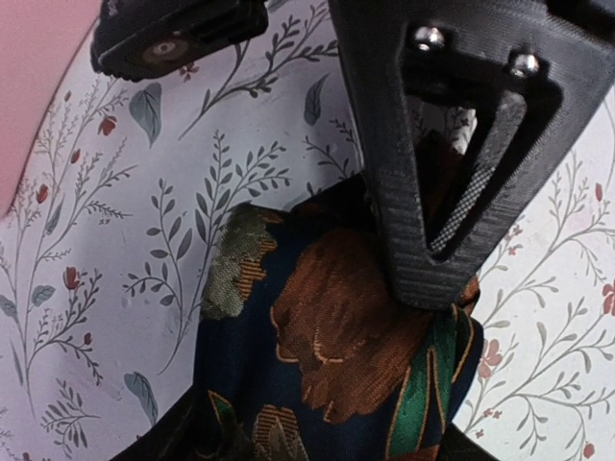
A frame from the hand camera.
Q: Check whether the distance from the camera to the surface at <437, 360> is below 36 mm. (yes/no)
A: no
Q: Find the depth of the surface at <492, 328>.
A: 10.7 cm
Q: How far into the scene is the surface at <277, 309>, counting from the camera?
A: 8.0 cm
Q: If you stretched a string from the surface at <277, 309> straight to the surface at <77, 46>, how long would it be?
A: 19.6 cm
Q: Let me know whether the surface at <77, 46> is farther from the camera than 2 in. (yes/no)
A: yes
